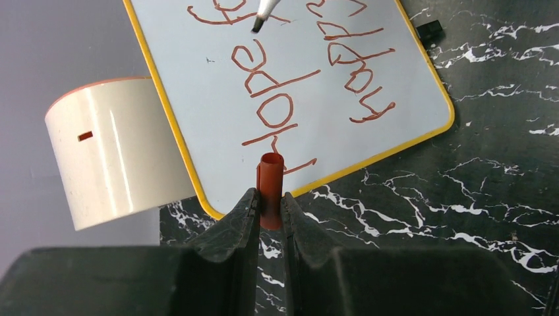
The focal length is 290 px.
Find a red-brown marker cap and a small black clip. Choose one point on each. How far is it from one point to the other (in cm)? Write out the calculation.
Red-brown marker cap: at (270, 181), depth ~ 13.1 cm
Small black clip: at (430, 27), depth ~ 30.3 cm
Offset across the image ~ 22.8 cm
Depth offset = 30.3 - 13.1 = 17.2 cm
Distance = sqrt(offset across the image**2 + depth offset**2) = sqrt(22.8**2 + 17.2**2) = 28.6 cm
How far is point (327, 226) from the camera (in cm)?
43.2
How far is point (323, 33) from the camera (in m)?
0.282
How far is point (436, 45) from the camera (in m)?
0.323
